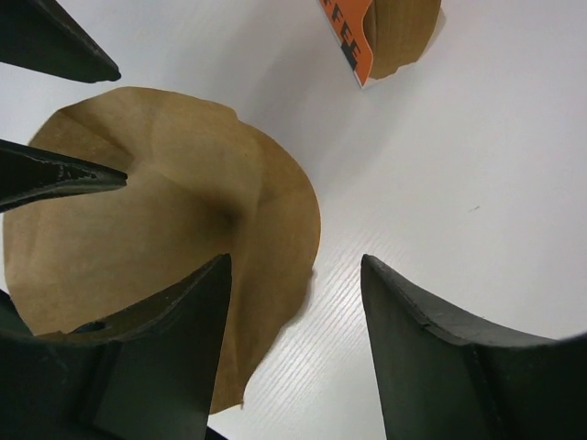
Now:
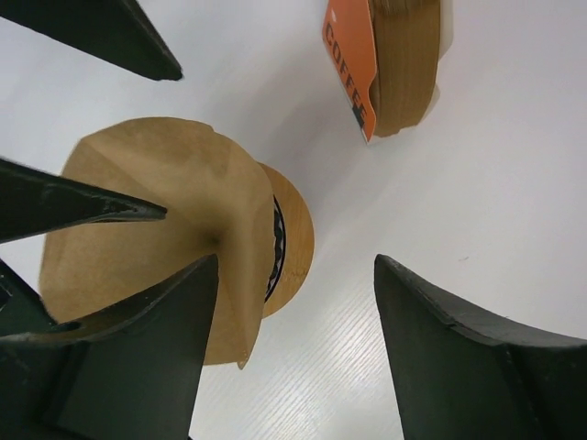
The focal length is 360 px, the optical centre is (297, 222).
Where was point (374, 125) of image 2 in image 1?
[370, 65]
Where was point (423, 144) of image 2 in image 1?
[424, 83]
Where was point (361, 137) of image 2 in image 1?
[354, 80]
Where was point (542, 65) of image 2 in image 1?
out of view
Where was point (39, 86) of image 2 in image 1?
out of view
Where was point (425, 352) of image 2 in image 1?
on the gripper
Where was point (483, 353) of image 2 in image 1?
on the gripper
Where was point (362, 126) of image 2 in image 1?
[355, 68]
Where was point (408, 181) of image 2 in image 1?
[410, 128]
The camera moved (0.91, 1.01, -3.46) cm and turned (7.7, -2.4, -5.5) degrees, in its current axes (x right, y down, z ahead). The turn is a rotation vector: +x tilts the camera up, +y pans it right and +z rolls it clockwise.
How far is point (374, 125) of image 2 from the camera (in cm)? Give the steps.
In image 1: (370, 65)
Lens distortion: small
Corrected for the turn = (370, 65) rotated by (-7.7, 2.4, 5.5) degrees = (394, 126)
Parallax in x = 394 - 374 = 20 px
Pixels from centre = 394 - 297 = 97 px
Depth = (focal length × move right - pixels from centre × move ahead) / parallax = (360 × 0.91 - 97 × (-3.46)) / 20 = (327.6 - (-335.62)) / 20 = 663.22 / 20 = 33.2 cm
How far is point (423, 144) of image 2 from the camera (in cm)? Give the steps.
In image 1: (424, 83)
Lens distortion: small
Corrected for the turn = (424, 83) rotated by (-7.7, 2.4, 5.5) degrees = (446, 147)
Parallax in x = 446 - 423 = 23 px
Pixels from centre = 446 - 297 = 149 px
Depth = (focal length × move right - pixels from centre × move ahead) / parallax = (360 × 0.91 - 149 × (-3.46)) / 23 = (327.6 - (-515.54)) / 23 = 843.14 / 23 = 36.7 cm
